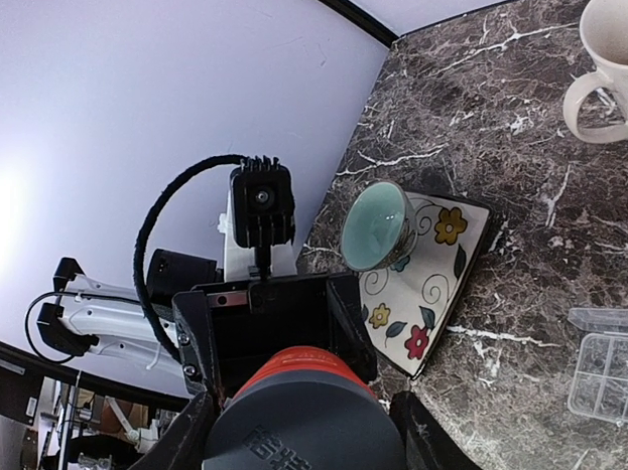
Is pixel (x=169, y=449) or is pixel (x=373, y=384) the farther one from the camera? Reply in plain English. pixel (x=373, y=384)
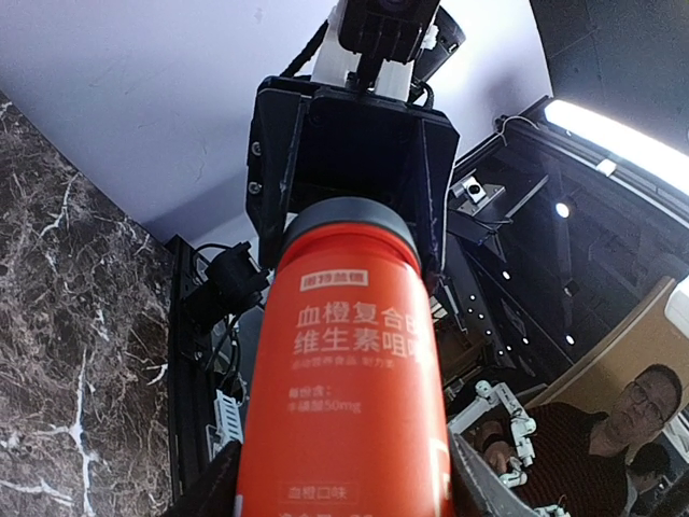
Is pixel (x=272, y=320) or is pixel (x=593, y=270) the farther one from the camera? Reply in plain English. pixel (x=593, y=270)
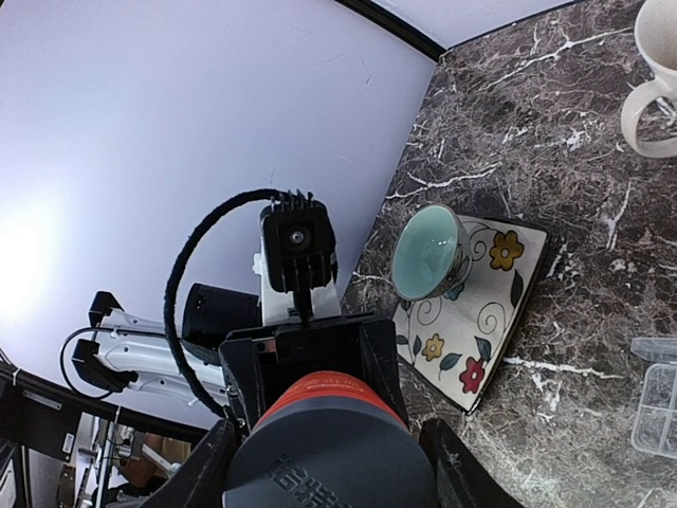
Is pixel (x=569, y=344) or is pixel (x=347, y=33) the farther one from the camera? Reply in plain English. pixel (x=347, y=33)
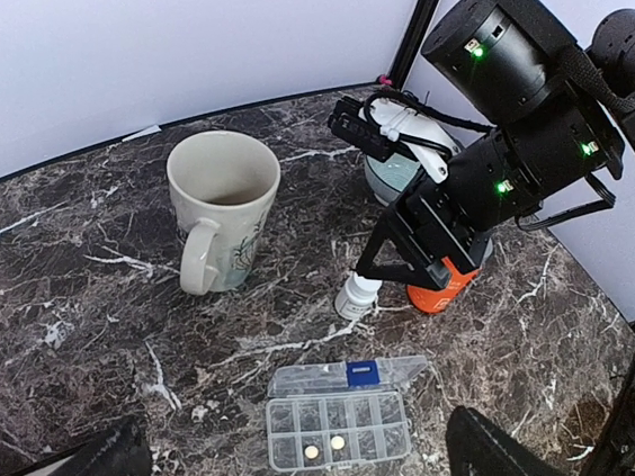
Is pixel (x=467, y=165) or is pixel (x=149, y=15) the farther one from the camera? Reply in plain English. pixel (x=149, y=15)
